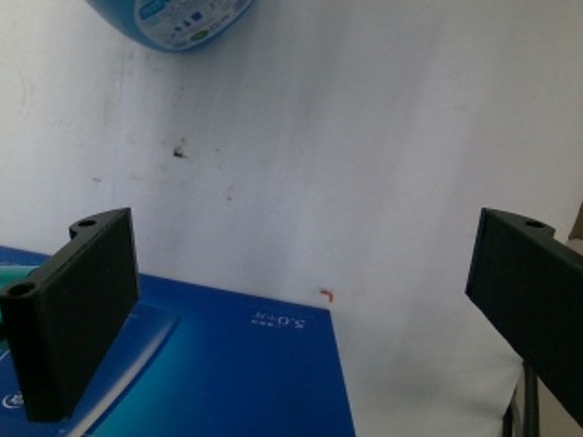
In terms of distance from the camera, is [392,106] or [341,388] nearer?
[341,388]

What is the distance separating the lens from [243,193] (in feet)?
0.822

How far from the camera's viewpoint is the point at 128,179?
9.72 inches

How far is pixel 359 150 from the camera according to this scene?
0.246 metres

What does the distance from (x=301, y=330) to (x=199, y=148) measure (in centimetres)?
12.7

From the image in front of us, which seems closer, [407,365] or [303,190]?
[303,190]

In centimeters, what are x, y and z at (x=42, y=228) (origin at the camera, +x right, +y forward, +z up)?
(-16.6, 25.3, -0.7)

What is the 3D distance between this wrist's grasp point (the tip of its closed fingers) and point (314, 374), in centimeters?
10.7

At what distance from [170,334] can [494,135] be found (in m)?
0.220

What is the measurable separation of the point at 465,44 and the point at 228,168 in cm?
15.7

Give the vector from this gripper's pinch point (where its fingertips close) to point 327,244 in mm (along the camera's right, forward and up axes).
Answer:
(19, 146, -11)

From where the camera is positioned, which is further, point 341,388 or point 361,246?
point 361,246

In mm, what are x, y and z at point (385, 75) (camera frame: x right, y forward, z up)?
(55, 237, 85)

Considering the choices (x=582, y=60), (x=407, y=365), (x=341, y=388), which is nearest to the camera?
(x=341, y=388)

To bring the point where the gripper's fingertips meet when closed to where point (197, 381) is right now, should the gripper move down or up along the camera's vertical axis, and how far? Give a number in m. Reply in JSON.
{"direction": "down", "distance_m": 0.065}

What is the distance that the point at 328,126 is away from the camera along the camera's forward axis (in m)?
0.243

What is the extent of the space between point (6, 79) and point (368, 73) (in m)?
0.223

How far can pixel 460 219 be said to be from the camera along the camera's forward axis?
25.7 centimetres

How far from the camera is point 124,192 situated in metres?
0.249

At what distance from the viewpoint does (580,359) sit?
0.074m

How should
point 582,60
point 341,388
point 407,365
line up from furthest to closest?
point 407,365 > point 582,60 > point 341,388

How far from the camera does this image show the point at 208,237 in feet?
0.841

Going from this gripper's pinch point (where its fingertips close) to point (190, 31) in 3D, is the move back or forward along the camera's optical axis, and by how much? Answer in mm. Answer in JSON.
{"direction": "forward", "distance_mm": 80}

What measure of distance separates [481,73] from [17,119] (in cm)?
28.6

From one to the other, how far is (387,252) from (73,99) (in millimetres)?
221

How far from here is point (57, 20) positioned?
225mm

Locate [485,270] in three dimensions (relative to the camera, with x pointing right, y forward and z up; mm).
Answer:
(49, 102, -13)
